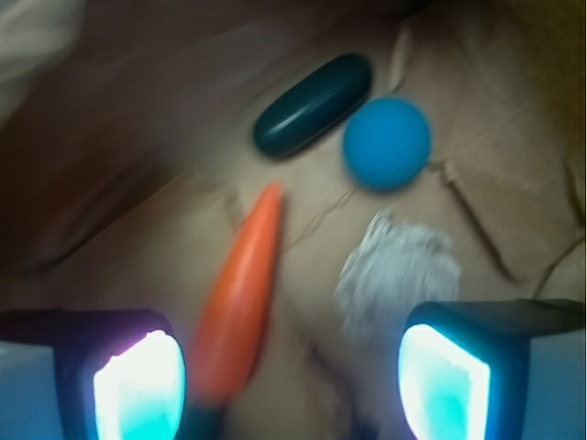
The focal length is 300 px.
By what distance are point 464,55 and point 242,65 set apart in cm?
11.3

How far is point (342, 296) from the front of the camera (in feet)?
0.428

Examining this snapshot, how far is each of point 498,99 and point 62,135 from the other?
20.1 cm

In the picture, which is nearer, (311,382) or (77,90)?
(77,90)

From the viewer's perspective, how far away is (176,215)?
0.492 ft

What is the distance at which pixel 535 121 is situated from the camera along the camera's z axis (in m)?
0.142

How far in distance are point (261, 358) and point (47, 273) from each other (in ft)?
0.377

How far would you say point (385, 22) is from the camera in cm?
14.5

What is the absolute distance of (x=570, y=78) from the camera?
12.0 cm

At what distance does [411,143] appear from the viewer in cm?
12.1

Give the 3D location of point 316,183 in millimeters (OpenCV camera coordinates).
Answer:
(19, -21, 154)

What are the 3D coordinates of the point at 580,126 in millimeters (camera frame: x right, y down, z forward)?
(147, -47, 129)

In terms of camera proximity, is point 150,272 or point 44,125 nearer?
point 44,125

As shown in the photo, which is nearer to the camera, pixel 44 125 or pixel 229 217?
pixel 44 125

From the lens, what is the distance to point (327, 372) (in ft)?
0.463

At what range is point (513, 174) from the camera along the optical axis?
146 mm

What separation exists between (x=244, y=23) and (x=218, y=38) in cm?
1.3

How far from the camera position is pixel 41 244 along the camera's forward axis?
132mm

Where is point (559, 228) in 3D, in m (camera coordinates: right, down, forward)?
(0.141, 0.002, 0.139)

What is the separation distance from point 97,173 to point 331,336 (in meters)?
0.134

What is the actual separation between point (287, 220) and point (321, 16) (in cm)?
10.0
